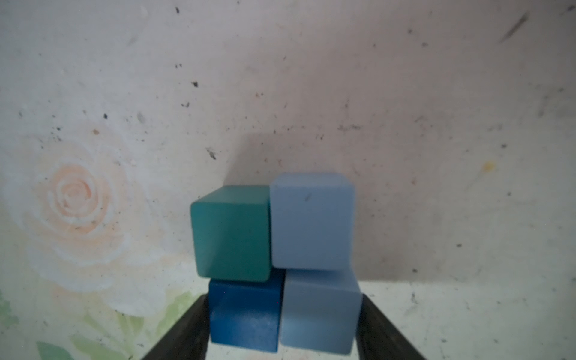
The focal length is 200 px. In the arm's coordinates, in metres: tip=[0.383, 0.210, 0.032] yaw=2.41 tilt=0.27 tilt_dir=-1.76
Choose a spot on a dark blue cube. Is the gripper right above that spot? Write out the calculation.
Dark blue cube: pixel (244, 306)
Where the gripper would land: (280, 305)
Gap right in the picture ≈ -0.012 m
Gap up in the picture ≈ 0.008 m
Picture right, in the arm's axes = (cos(yaw), sin(yaw)) = (cos(2.41), sin(2.41)) = (-0.744, 0.668)
Picture up, in the arm's axes = (-sin(yaw), cos(yaw)) = (-0.668, -0.744)
Move = gap right × picture right + gap up × picture up = -0.012 × (-0.744, 0.668) + 0.008 × (-0.668, -0.744) = (0.004, -0.014) m
Target = tip + move = (0.383, 0.210) + (0.004, -0.014) = (0.387, 0.196) m
Length of the move = √(0.004² + (-0.014)²) = 0.015 m
Lined up (within 0.02 m)? 0.015 < 0.02, so yes
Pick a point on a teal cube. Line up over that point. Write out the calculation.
Teal cube: pixel (231, 214)
Where the gripper would land: (280, 305)
Gap right in the picture ≈ -0.016 m
Gap up in the picture ≈ 0.045 m
Picture right, in the arm's axes = (cos(yaw), sin(yaw)) = (cos(2.41), sin(2.41)) = (-0.744, 0.668)
Picture up, in the arm's axes = (-sin(yaw), cos(yaw)) = (-0.668, -0.744)
Move = gap right × picture right + gap up × picture up = -0.016 × (-0.744, 0.668) + 0.045 × (-0.668, -0.744) = (-0.018, -0.044) m
Target = tip + move = (0.383, 0.210) + (-0.018, -0.044) = (0.365, 0.166) m
Length of the move = √((-0.018)² + (-0.044)²) = 0.048 m
Lined up to begin with (within 0.02 m)? 0.048 ≥ 0.02, so no
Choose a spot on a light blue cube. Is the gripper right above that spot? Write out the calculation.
Light blue cube: pixel (310, 198)
Where the gripper would land: (280, 305)
Gap right in the picture ≈ 0.013 m
Gap up in the picture ≈ 0.052 m
Picture right, in the arm's axes = (cos(yaw), sin(yaw)) = (cos(2.41), sin(2.41)) = (-0.744, 0.668)
Picture up, in the arm's axes = (-sin(yaw), cos(yaw)) = (-0.668, -0.744)
Move = gap right × picture right + gap up × picture up = 0.013 × (-0.744, 0.668) + 0.052 × (-0.668, -0.744) = (-0.044, -0.030) m
Target = tip + move = (0.383, 0.210) + (-0.044, -0.030) = (0.339, 0.180) m
Length of the move = √((-0.044)² + (-0.030)²) = 0.053 m
Lined up (within 0.02 m)? 0.053 ≥ 0.02, so no
